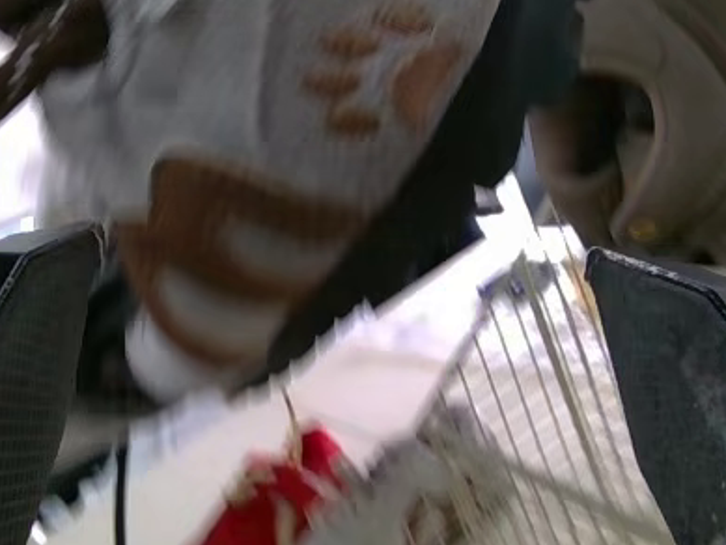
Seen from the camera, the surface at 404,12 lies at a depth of 0.103 m.
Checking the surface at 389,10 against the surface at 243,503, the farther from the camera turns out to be the surface at 243,503.
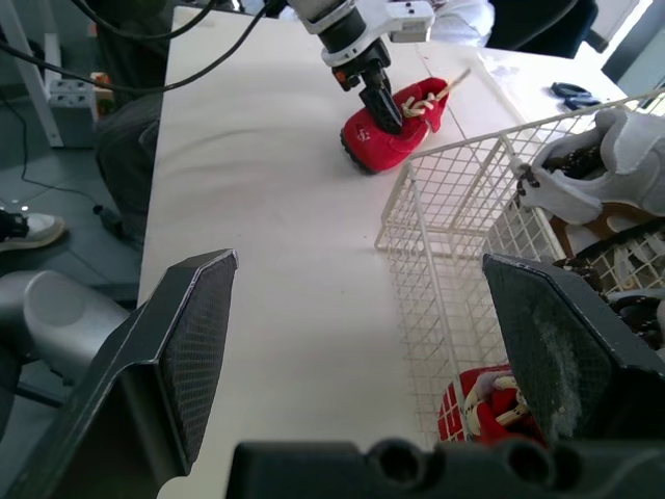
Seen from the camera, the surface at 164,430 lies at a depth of 0.064 m.
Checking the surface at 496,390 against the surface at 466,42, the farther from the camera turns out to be the surface at 466,42.
